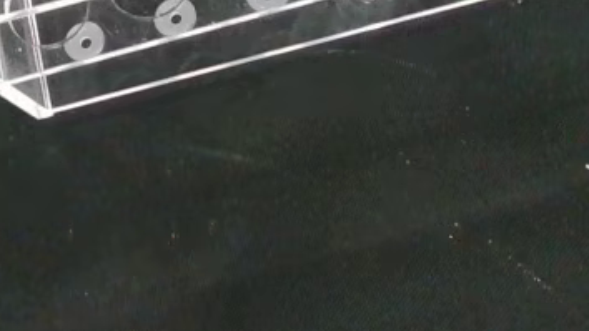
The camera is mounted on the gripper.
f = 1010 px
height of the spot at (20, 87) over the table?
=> About 28 millimetres.
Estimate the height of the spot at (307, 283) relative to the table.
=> About 0 millimetres.
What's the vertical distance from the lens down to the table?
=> About 241 millimetres.
